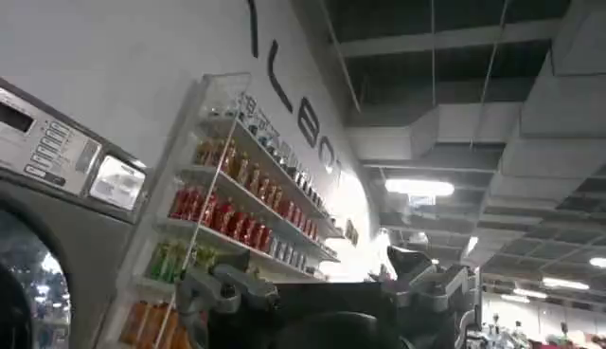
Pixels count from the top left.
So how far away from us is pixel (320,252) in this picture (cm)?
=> That's 364.5 cm.
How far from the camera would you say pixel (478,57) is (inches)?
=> Pixel (478,57) sits about 159.4 in away.
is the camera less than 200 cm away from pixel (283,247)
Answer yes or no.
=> no
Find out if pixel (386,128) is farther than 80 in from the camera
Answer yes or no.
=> yes
